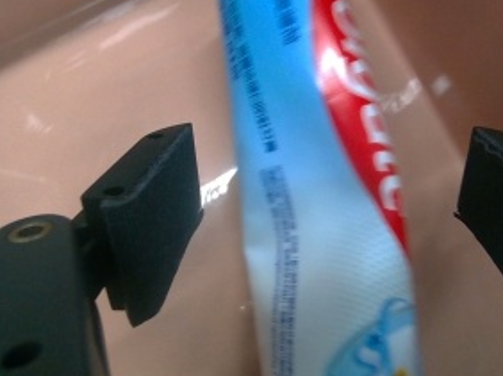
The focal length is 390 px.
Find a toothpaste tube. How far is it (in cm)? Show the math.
Position in the image: (320, 241)
Edges: (242, 196), (396, 178)
Size in pixels = sqrt((396 - 242)**2 + (196 - 178)**2) = 155 px
Actual size ~ 4.2 cm
Depth = focal length * actual size / size in pixels = 390 * 4.2 / 155 = 10.6 cm
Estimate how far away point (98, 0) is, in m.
0.136
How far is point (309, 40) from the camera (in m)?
0.097
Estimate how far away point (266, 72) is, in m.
0.102
